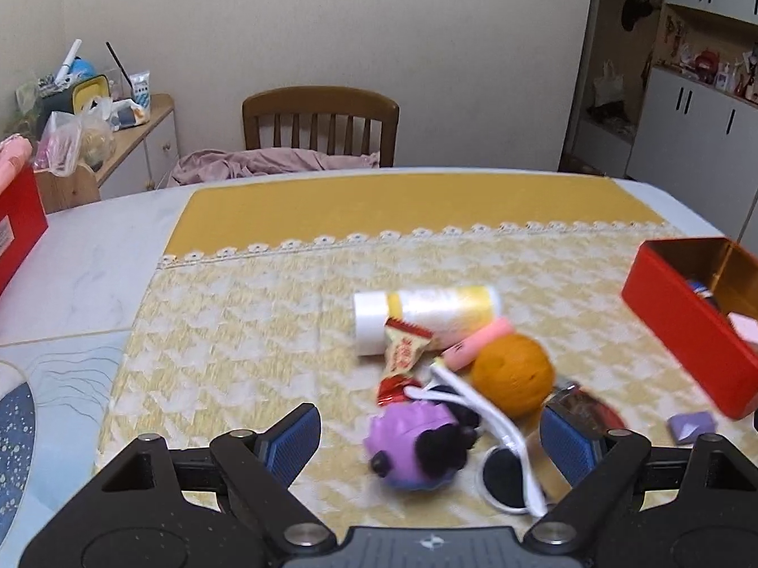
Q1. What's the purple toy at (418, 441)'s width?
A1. 5.1 centimetres

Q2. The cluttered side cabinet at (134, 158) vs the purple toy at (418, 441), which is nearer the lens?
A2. the purple toy

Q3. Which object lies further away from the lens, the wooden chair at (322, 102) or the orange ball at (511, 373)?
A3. the wooden chair

